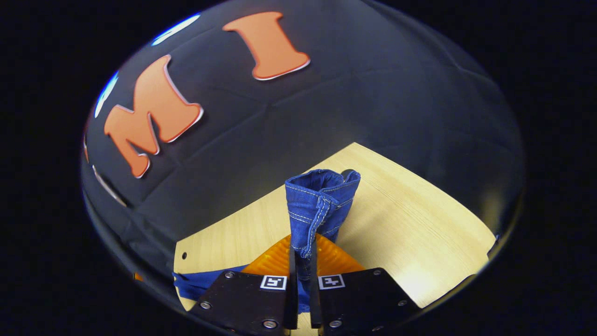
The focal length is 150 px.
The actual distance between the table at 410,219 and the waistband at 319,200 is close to 12 inches.
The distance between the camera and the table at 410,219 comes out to 11 inches.
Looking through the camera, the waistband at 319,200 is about 4 inches away.
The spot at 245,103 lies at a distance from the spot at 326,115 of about 11 inches.
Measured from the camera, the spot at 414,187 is 13 inches away.
